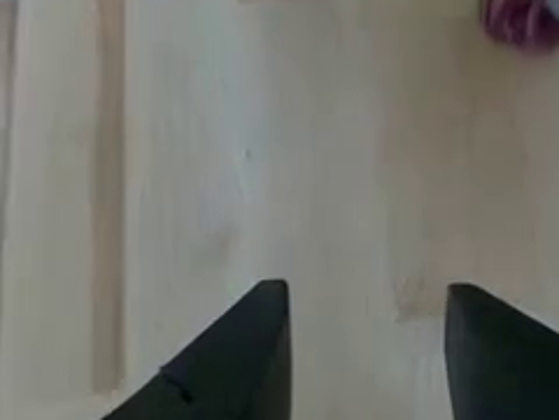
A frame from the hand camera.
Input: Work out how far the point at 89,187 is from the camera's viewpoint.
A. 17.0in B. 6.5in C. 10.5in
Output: C. 10.5in
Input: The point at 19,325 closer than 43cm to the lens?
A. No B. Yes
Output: B. Yes
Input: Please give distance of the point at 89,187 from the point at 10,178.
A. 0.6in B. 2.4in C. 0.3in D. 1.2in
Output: D. 1.2in
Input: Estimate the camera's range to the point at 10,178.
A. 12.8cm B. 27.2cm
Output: B. 27.2cm
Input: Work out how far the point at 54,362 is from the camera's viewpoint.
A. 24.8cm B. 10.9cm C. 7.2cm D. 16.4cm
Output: A. 24.8cm
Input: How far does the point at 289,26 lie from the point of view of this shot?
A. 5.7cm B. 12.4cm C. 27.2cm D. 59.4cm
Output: C. 27.2cm
